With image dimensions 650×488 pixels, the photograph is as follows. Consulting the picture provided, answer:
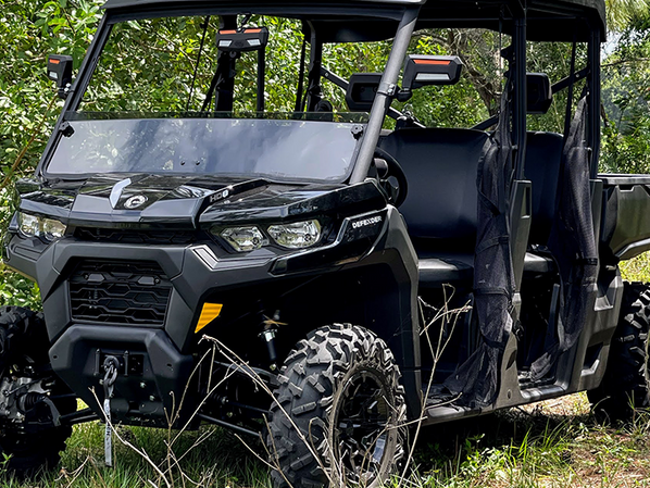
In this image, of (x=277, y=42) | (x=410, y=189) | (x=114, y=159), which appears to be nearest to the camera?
(x=114, y=159)

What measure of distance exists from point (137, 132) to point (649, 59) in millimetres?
41671

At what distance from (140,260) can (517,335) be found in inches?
119

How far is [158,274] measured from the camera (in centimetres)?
868

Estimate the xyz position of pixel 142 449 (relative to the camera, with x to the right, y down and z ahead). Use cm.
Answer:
(-83, 93, 1080)

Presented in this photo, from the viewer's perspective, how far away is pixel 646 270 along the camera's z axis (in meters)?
25.8

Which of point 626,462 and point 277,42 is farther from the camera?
point 277,42

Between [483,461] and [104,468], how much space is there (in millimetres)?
2084

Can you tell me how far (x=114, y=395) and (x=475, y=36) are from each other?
38777mm

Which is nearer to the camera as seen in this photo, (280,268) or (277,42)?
(280,268)

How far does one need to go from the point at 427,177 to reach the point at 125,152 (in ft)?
7.71

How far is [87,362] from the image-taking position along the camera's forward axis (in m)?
8.86

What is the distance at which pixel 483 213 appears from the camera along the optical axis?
10.4 meters

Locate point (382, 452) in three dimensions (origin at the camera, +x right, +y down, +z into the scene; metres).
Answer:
(0.22, 0.81, 9.27)

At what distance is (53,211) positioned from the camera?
907cm

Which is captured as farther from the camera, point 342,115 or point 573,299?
point 573,299

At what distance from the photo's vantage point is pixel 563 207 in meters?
11.7

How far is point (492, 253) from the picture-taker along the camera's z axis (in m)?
10.3

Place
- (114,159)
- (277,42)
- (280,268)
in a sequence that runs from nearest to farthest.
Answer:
(280,268) → (114,159) → (277,42)

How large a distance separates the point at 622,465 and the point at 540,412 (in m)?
2.92

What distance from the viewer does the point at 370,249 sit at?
8.84 meters

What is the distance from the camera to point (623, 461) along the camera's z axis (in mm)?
11124

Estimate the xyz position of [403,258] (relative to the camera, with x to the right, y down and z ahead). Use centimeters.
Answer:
(30, 5, 921)
